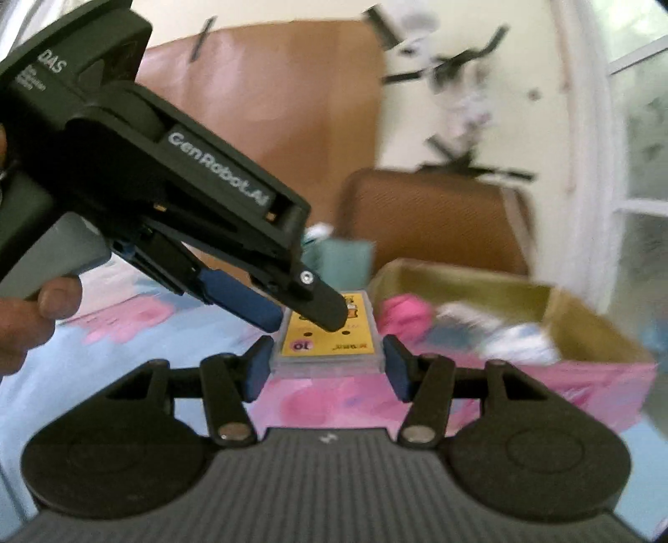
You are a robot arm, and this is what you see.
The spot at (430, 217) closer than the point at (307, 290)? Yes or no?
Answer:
No.
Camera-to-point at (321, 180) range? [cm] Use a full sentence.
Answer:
Measured from the camera, the point at (321, 180) is 53.8 centimetres away.
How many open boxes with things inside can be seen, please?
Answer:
One
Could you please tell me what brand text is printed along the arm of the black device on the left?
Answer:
GenRobot.AI
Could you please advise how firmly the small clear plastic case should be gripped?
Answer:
Gently, to avoid cracking it
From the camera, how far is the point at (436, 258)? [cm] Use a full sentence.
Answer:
The camera sees the point at (436, 258) at a depth of 50.8 centimetres.
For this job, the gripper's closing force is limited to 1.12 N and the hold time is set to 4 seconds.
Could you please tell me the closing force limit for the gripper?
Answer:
The gripper's closing force is limited to 1.12 N.
